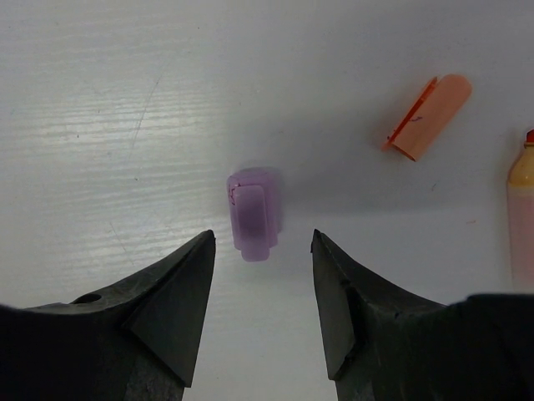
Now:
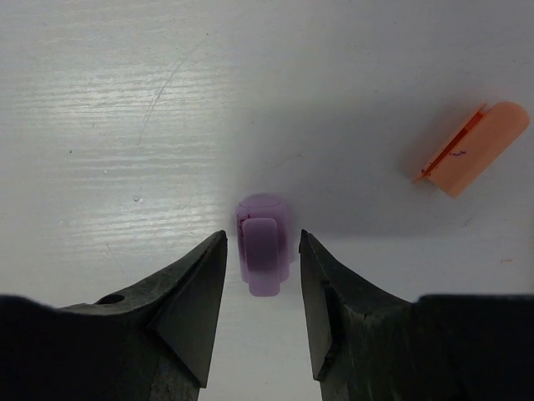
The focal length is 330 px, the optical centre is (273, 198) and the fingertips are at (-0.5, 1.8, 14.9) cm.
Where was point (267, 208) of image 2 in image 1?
[255, 177]
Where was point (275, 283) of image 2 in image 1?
[265, 248]
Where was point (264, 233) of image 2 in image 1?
[253, 199]
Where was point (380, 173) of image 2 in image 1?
[353, 145]
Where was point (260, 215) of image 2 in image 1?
[249, 183]
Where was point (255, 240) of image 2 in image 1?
[245, 207]
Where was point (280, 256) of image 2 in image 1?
[268, 221]
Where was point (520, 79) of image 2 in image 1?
[464, 58]
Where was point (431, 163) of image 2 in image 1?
[395, 130]
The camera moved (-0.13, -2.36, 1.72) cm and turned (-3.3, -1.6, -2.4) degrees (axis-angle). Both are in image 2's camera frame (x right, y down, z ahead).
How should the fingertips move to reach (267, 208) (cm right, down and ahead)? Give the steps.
In image 1: (255, 177)
Lens distortion: small
Corrected for the turn = (255, 177) rotated by (3.3, 1.6, 2.4) degrees = (265, 157)
Parallax in y = 157 - 208 = -51 px
Pixels from centre = 157 - 198 = -41 px
Depth = (focal length * move down - pixels from centre * move ahead) / parallax = (330 * (-2.36) - (-41) * 1.72) / (-51) = (-778.8 - (-70.52)) / (-51) = -708.28 / (-51) = 13.9 cm
Right of the camera = (x - centre x) * depth / focal length = (267 - 273) * 13.9 / 330 = -0.3 cm
Down from the camera = (y - centre y) * depth / focal length = (208 - 198) * 13.9 / 330 = 0.4 cm
Offset = (right, down, depth) - fingertips = (-0.3, 0.4, 13.9) - (-0.5, 1.8, 14.9) = (0.2, -1.4, -1.0) cm
Between the fingers? maybe
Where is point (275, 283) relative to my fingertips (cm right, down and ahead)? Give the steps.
In image 1: (265, 248)
Lens distortion: small
Corrected for the turn = (265, 248) rotated by (3.3, 1.6, 2.4) degrees = (273, 229)
Parallax in y = 229 - 283 = -54 px
Pixels from centre = 229 - 198 = 31 px
Depth = (focal length * move down - pixels from centre * move ahead) / parallax = (330 * (-2.36) - 31 * 1.72) / (-54) = (-778.8 - 53.32) / (-54) = -832.12 / (-54) = 15.4 cm
Right of the camera = (x - centre x) * depth / focal length = (275 - 273) * 15.4 / 330 = 0.1 cm
Down from the camera = (y - centre y) * depth / focal length = (283 - 198) * 15.4 / 330 = 4.0 cm
Offset = (right, down, depth) - fingertips = (0.1, 4.0, 15.4) - (-0.5, 1.8, 14.9) = (0.6, 2.2, 0.5) cm
Between the fingers? maybe
